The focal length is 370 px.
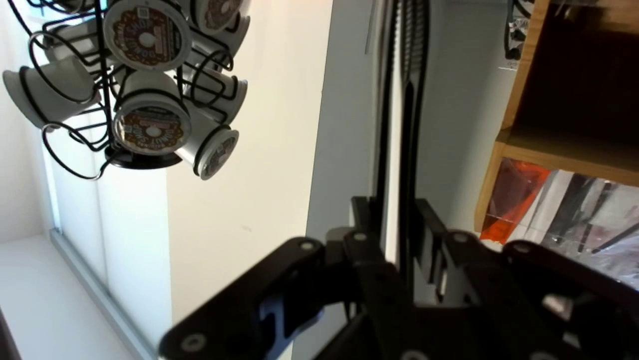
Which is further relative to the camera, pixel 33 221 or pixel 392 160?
pixel 33 221

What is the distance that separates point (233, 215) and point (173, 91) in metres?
0.72

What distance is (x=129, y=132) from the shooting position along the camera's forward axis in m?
0.25

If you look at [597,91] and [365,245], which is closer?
[365,245]

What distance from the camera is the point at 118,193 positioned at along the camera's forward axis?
1710mm

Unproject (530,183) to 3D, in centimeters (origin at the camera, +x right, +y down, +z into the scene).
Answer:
(14.9, 0.1, 26.3)

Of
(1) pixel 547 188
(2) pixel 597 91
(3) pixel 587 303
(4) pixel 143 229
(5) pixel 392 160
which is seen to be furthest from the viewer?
(4) pixel 143 229

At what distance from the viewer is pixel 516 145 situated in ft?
0.80

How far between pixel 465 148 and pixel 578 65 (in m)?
0.51

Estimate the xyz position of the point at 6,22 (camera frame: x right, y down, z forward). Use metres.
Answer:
(-1.896, -0.951, 2.201)

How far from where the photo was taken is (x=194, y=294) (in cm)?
121.6

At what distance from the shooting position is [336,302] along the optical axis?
0.409 feet

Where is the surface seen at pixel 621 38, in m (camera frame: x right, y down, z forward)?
(0.234, -0.112, 0.287)

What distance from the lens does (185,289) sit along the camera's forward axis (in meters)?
1.25

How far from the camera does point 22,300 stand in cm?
224.7

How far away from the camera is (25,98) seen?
257 mm

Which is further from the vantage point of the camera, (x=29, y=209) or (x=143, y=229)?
(x=29, y=209)

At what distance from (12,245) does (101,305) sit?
1217 mm

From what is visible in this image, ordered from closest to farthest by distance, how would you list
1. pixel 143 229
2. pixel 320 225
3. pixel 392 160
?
pixel 392 160, pixel 320 225, pixel 143 229

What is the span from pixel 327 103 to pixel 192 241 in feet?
2.28

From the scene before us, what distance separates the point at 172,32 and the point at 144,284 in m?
1.78

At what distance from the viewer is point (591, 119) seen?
0.33m

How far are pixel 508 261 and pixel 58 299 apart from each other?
9.175ft
